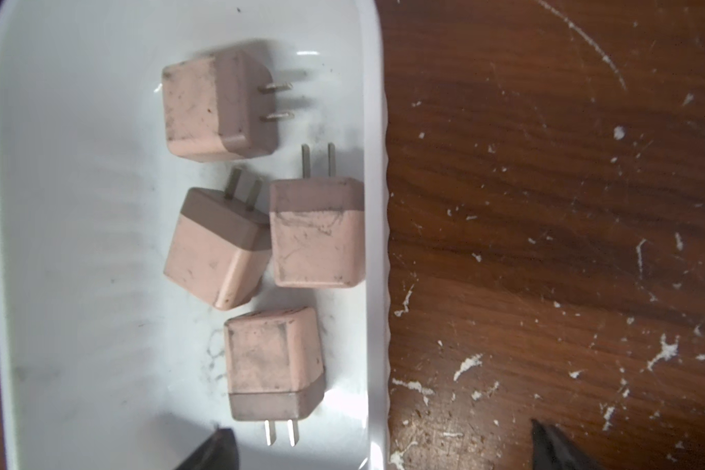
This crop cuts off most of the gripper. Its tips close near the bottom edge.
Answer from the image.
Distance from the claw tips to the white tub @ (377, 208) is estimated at 64 millimetres.
